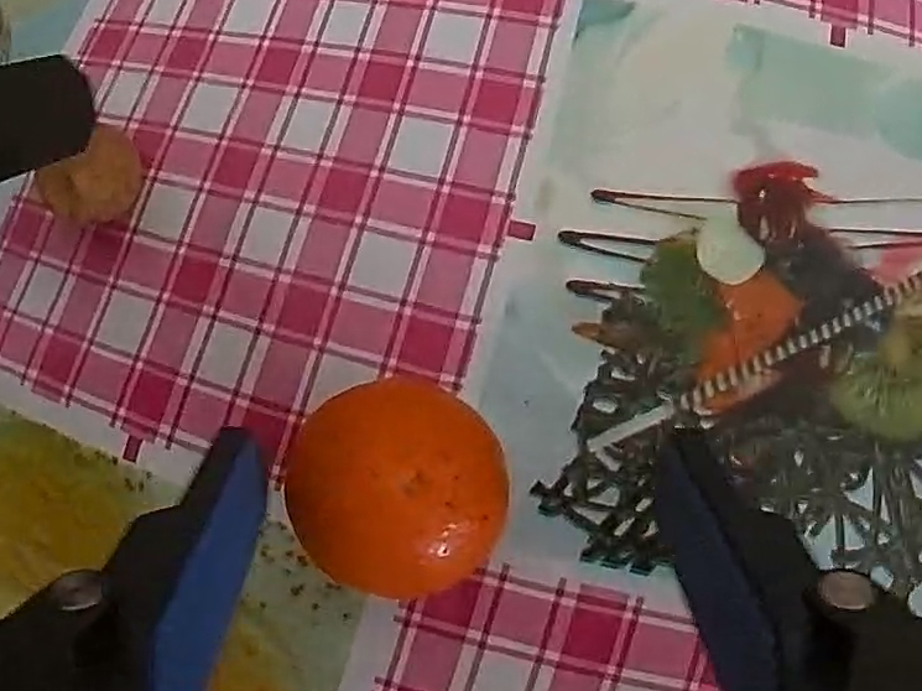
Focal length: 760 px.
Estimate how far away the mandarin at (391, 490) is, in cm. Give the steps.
True size ≈ 3.5 cm
Edges: (291, 524), (503, 453)
Apparent size = sqrt((503 - 291)^2 + (524 - 453)^2) = 224 px
Depth = focal length * true size / apparent size = 760 * 3.5 / 224 = 11.9 cm
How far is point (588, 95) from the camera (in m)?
0.156
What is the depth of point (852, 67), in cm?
14.8
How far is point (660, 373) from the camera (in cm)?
13.7
